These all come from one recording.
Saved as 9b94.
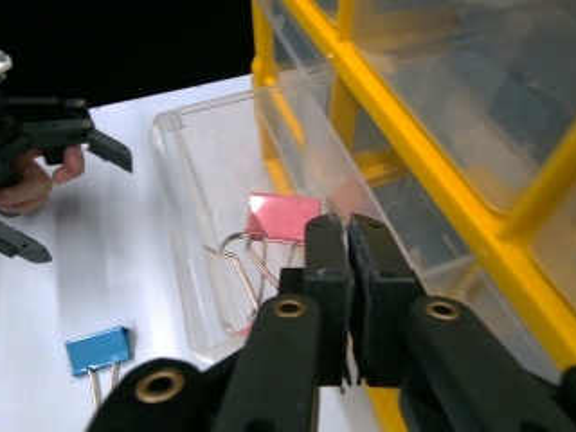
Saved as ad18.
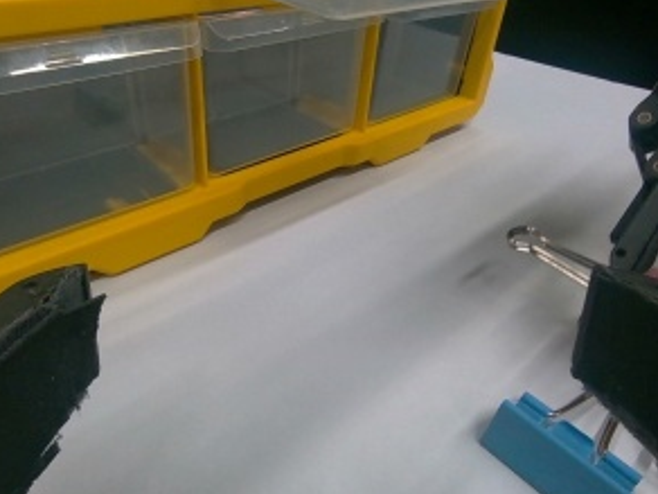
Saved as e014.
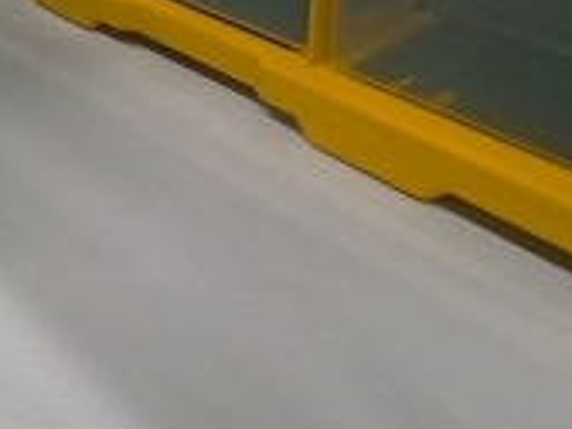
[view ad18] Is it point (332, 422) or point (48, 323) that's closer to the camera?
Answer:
Point (48, 323).
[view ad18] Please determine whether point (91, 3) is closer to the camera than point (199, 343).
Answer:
Yes.
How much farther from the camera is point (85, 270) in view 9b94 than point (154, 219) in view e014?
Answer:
0.121 m.
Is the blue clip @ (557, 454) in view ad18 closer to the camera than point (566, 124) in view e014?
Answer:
Yes.
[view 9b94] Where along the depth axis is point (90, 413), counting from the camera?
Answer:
~0.291 m.
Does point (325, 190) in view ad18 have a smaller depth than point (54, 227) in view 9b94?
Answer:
Yes.
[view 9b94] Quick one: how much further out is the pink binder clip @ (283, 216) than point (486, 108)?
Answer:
~0.111 m.
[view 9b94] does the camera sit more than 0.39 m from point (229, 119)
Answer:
No.
